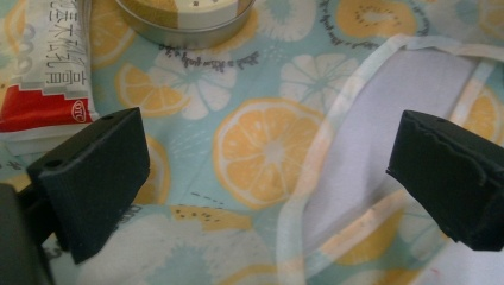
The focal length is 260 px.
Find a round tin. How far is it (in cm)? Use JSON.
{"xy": [186, 24], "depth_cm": 10.8}
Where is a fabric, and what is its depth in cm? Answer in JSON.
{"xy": [265, 175], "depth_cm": 10.9}
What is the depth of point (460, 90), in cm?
14.7
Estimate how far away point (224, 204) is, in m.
0.10
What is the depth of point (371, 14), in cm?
14.9
